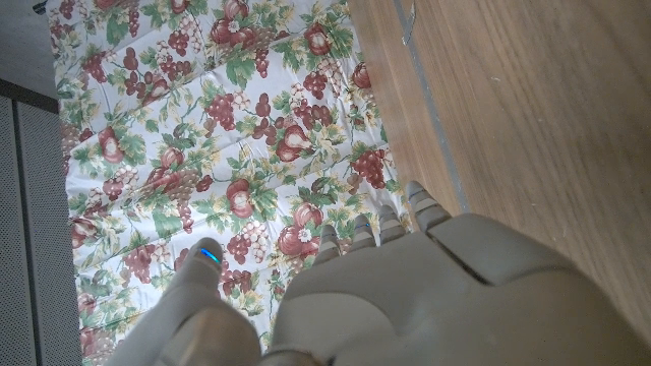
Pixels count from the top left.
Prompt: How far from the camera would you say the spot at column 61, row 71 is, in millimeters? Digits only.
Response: 679

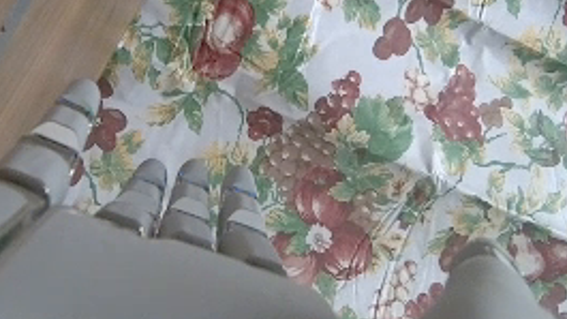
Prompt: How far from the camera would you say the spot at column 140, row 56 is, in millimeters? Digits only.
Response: 535

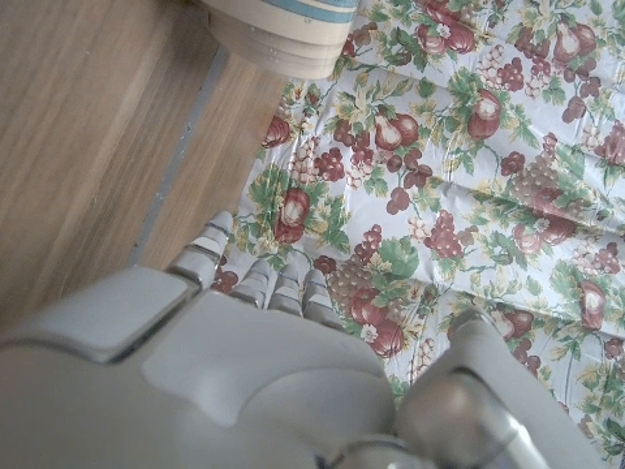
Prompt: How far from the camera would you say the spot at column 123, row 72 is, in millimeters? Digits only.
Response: 183

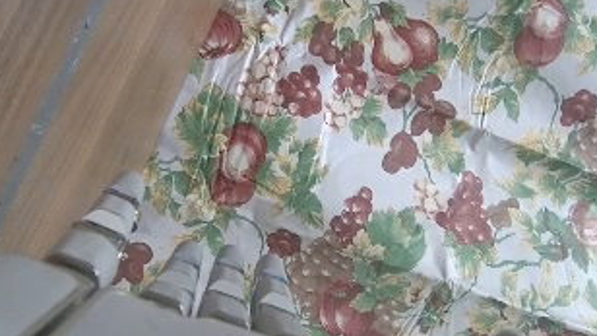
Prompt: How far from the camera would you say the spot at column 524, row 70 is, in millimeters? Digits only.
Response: 564

